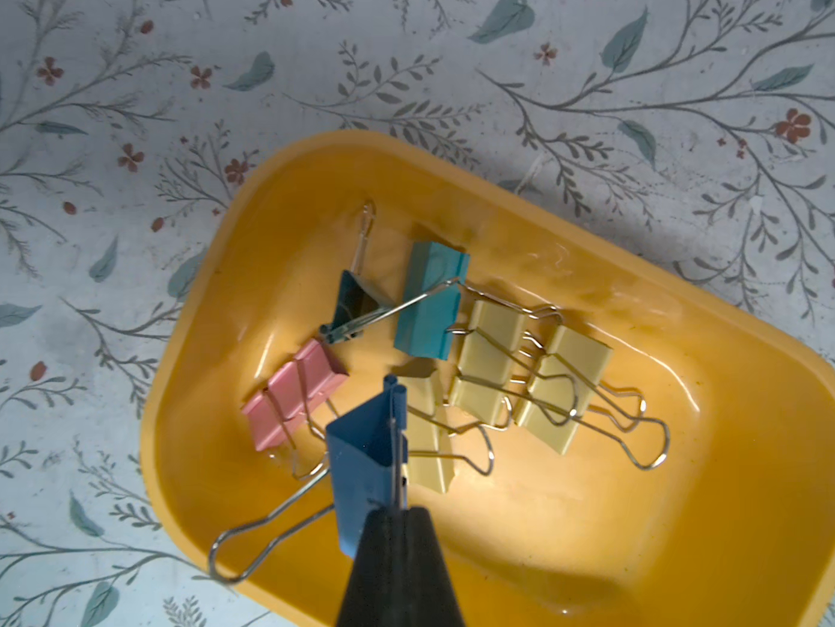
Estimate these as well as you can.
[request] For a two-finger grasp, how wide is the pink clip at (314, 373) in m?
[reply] I'd say 0.025 m.
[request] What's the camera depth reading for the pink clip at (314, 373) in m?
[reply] 0.195 m or so.
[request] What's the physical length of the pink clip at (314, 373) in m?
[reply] I'd say 0.053 m.
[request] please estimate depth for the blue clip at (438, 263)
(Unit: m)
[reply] The camera is 0.188 m from the blue clip at (438, 263).
